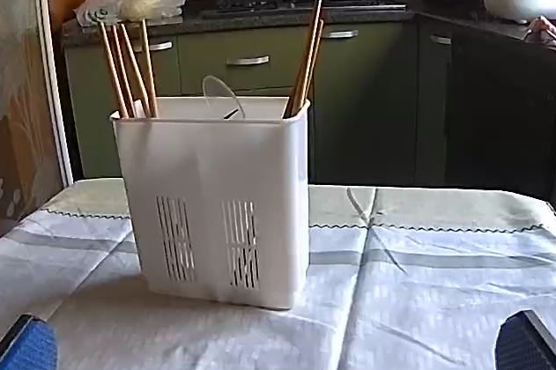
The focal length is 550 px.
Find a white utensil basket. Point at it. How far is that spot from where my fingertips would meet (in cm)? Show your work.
Where the fingertips would meet: pixel (273, 323), depth ≈ 12.9 cm
White utensil basket: pixel (218, 194), depth ≈ 39.0 cm
Ahead = object depth - fingertip depth = 39.0 - 12.9 = 26.1 cm
Right of the fingertips ≈ -3.8 cm
Down from the fingertips ≈ -2.2 cm
Distance = √(ahead² + right² + down²) = √(26.1² + (-3.8)² + (-2.2)²) = 26.5 cm
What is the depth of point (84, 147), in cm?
189.3
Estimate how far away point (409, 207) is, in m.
0.58
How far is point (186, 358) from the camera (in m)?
0.37
